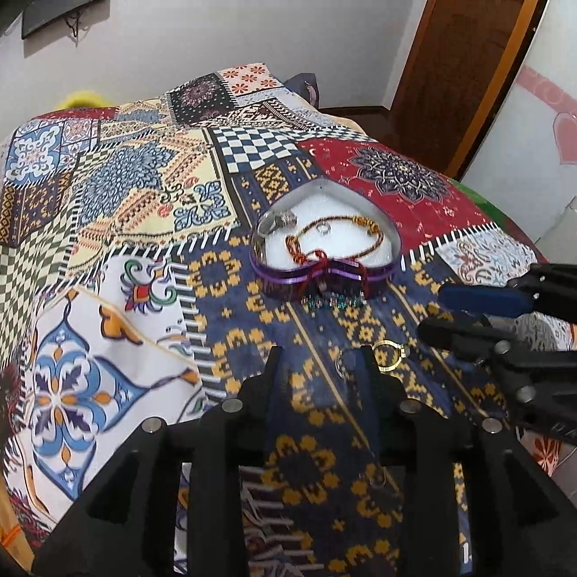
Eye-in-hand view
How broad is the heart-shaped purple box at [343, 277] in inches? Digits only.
3.9
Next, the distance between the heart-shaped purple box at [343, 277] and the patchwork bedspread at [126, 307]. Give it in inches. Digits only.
5.7
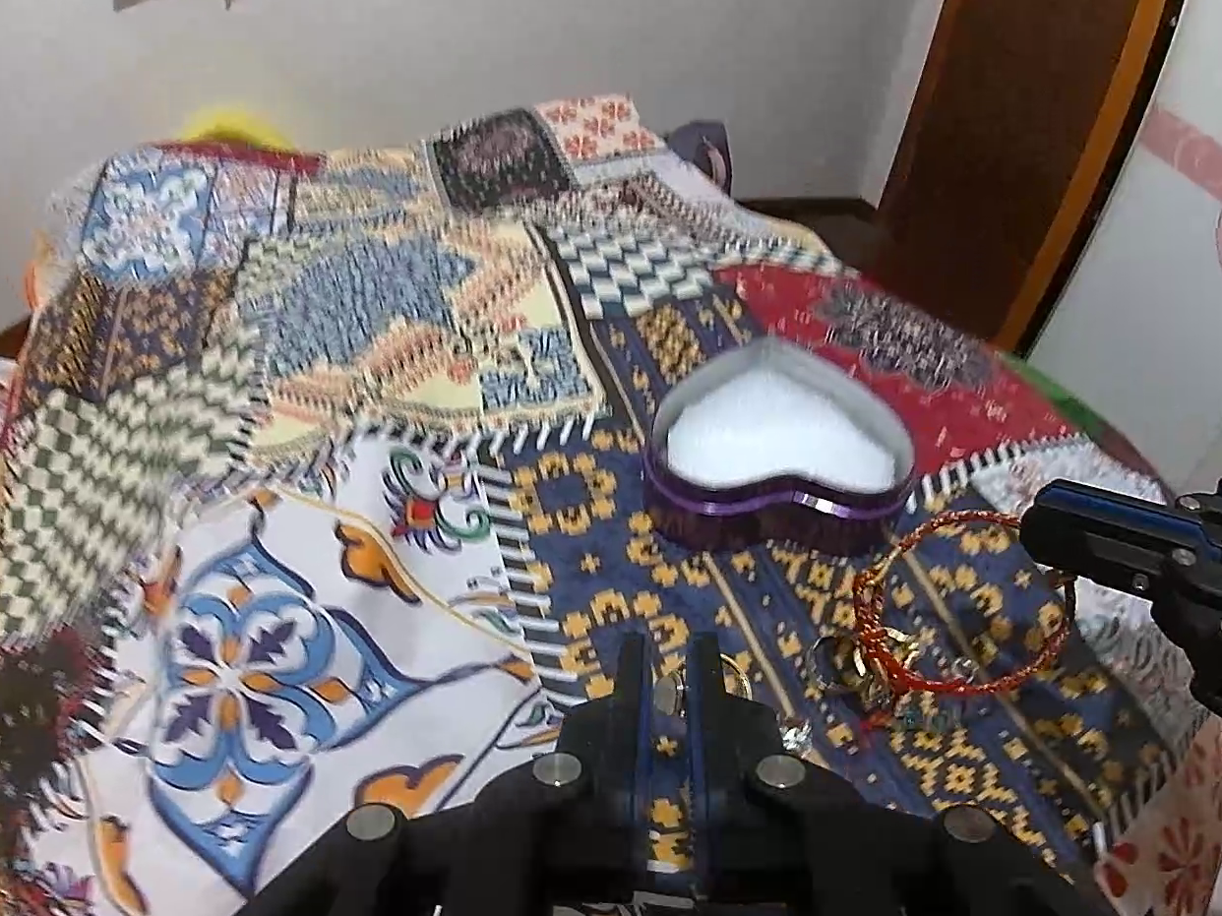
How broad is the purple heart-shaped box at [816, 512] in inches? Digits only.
3.9
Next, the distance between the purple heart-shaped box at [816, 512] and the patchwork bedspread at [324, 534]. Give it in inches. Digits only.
6.6
